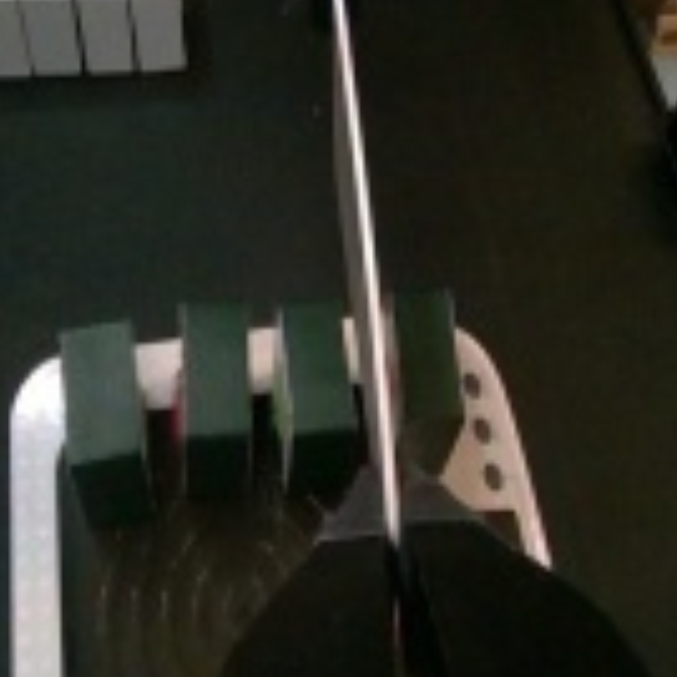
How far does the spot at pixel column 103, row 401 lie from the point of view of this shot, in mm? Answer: Close to 237 mm.
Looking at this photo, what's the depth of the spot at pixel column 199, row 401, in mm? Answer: That's 243 mm.
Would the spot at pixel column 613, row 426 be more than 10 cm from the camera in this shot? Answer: yes
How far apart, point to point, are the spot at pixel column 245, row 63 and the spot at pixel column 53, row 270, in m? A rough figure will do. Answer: ~0.11 m
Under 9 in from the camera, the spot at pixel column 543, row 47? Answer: no
